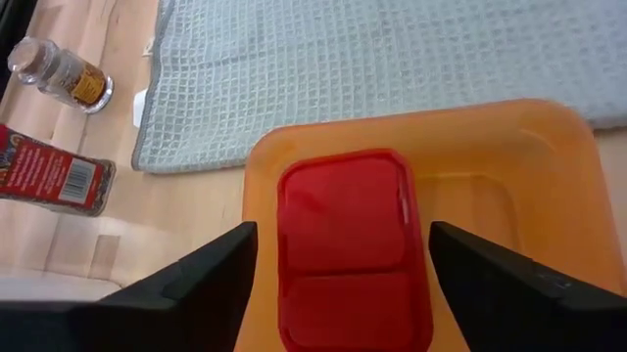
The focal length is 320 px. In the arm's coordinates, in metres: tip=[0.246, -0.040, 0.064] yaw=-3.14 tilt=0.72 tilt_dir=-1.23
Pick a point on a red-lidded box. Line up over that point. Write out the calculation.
Red-lidded box: at (356, 304)
Spot straight below the gripper: (345, 234)
Error right in the picture ≈ 0.004 m
Error up in the picture ≈ -0.023 m
Picture right, in the arm's axes = (cos(yaw), sin(yaw)) = (cos(-3.14), sin(-3.14)) = (-1.000, -0.002)
Picture up, in the arm's axes = (-sin(yaw), cos(yaw)) = (0.002, -1.000)
Move = error right · picture right + error up · picture up = 0.004 · (-1.000, -0.002) + (-0.023) · (0.002, -1.000) = (-0.004, 0.023) m
Goal = tip + move = (0.246, -0.040) + (-0.004, 0.023) = (0.242, -0.017) m
Distance to move = √((-0.004)² + 0.023²) = 0.023 m
Lined up already (within 0.02 m)? 0.023 ≥ 0.02, so no
